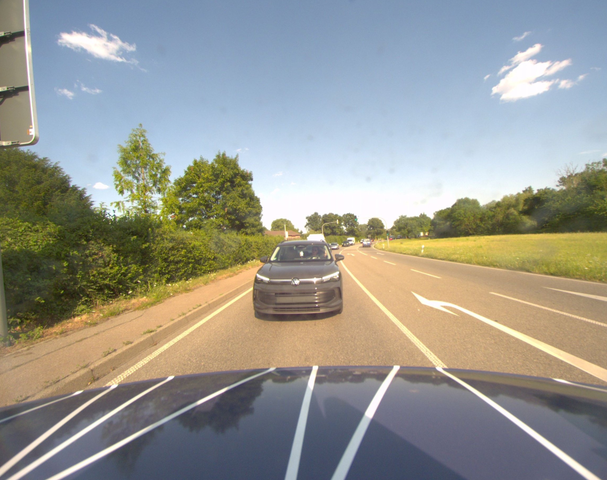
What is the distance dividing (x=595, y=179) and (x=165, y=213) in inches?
2564

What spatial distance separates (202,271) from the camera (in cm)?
1096

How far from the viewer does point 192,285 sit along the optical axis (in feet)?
28.9

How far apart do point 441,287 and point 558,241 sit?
21.2 meters

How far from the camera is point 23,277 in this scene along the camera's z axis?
462cm

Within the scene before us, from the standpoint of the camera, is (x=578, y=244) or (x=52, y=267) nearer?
(x=52, y=267)

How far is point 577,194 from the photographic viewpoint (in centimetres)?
5082

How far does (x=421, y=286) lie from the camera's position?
329 inches

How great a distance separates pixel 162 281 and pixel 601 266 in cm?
1630

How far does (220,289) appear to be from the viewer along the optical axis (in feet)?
28.6

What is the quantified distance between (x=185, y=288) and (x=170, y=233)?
2.91 m

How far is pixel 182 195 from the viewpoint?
86.9 ft

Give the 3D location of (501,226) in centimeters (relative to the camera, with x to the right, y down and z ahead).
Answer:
(6462, -422, 7500)

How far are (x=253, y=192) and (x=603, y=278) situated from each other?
2268 centimetres

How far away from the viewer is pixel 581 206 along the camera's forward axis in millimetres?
44653

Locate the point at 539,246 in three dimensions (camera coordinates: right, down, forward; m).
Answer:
(19.05, 0.52, 18.34)

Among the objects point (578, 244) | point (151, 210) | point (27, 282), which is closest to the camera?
point (27, 282)

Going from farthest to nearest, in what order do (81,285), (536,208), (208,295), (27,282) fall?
(536,208)
(208,295)
(81,285)
(27,282)

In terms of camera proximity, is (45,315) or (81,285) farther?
(81,285)

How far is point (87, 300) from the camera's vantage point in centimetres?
568

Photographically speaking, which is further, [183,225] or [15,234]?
[183,225]

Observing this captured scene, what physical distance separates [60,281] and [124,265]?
1.75 meters

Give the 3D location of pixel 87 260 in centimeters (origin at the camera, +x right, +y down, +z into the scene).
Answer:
(-496, 49, 579)
